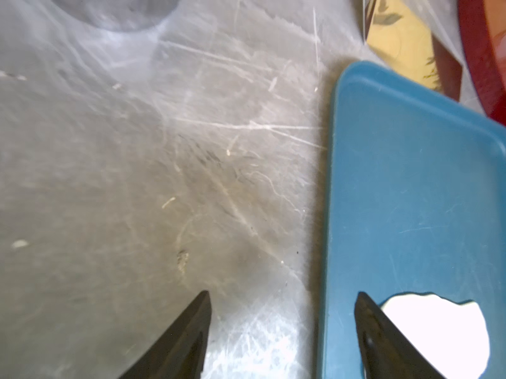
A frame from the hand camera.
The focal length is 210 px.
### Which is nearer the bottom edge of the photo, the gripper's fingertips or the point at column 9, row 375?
the point at column 9, row 375

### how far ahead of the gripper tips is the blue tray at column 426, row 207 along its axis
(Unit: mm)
about 92 mm

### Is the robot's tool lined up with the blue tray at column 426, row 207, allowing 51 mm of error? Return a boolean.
false

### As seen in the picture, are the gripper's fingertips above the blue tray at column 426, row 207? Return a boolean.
false

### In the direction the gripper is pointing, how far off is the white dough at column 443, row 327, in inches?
about 1.7 in

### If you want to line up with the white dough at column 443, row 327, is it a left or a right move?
right

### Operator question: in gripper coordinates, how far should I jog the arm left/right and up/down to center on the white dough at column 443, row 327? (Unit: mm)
right: 134 mm, then down: 88 mm

